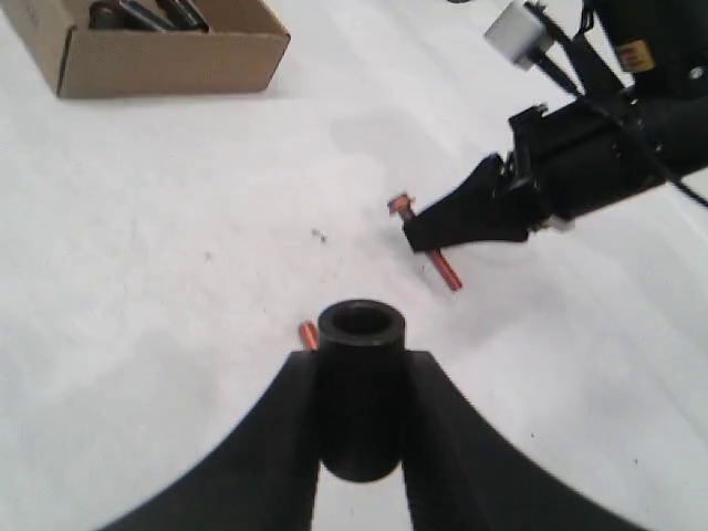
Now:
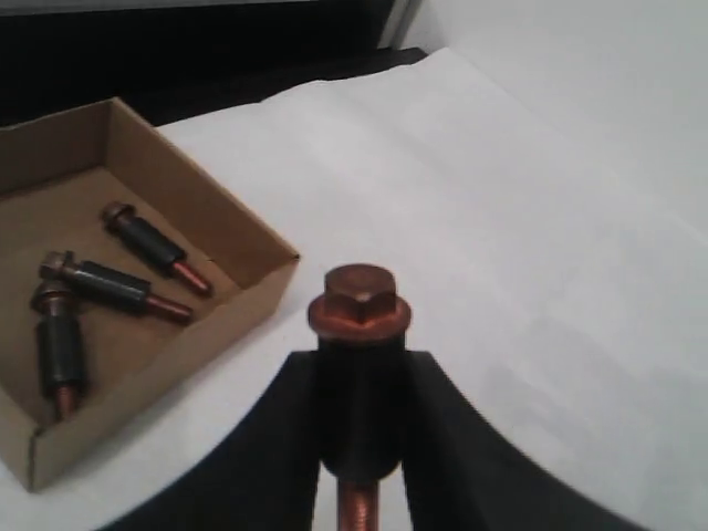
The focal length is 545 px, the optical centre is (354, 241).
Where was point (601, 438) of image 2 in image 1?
[497, 265]
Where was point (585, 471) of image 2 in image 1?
[473, 274]
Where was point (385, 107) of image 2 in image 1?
[404, 25]
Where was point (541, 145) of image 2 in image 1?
[541, 97]
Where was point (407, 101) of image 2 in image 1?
[427, 28]
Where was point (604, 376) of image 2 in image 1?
hidden
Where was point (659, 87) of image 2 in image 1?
hidden
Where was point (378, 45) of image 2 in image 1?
out of view
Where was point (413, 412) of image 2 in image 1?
on the gripper
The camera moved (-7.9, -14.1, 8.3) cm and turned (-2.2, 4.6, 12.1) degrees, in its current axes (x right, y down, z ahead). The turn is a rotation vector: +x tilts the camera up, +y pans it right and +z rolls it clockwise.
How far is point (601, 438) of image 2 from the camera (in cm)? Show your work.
Same point in image 1: (497, 265)
Lens distortion: small
Corrected for the turn = (497, 265) rotated by (2.2, -4.6, -12.1) degrees = (451, 219)
Shift in y = 219 − 438 = -219 px
Pixels from centre = 219 − 241 = -22 px
Depth = (focal length × move down − pixels from centre × move ahead) / shift = (545 × (-14.1) − (-22) × 8.3) / (-219) = (-7684.5 − (-182.6)) / (-219) = -7501.9 / (-219) = 34.3 cm
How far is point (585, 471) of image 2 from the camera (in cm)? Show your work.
Same point in image 1: (473, 274)
Lens distortion: small
Corrected for the turn = (473, 274) rotated by (2.2, -4.6, -12.1) degrees = (430, 232)
Shift in y = 232 − 471 = -239 px
Pixels from centre = 232 − 241 = -9 px
Depth = (focal length × move down − pixels from centre × move ahead) / shift = (545 × (-14.1) − (-9) × 8.3) / (-239) = (-7684.5 − (-74.7)) / (-239) = -7609.8 / (-239) = 31.8 cm
